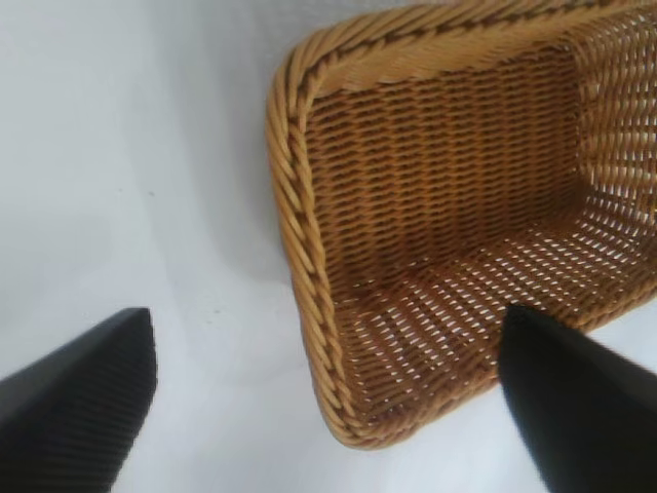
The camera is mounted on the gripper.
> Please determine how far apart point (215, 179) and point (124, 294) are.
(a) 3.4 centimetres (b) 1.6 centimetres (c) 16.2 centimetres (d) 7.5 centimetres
(d)
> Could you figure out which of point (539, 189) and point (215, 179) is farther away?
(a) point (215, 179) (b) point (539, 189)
(b)
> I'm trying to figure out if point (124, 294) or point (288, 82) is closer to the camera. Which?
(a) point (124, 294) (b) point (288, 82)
(b)
